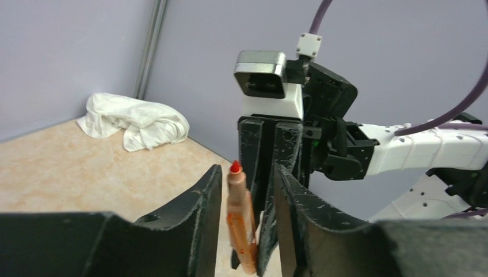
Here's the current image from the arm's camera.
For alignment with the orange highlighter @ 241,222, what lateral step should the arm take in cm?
I'd say 0.4 cm left.
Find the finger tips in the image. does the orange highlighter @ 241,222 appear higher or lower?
In the image, the orange highlighter @ 241,222 appears lower than the finger tips.
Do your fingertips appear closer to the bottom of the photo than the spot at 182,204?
No.
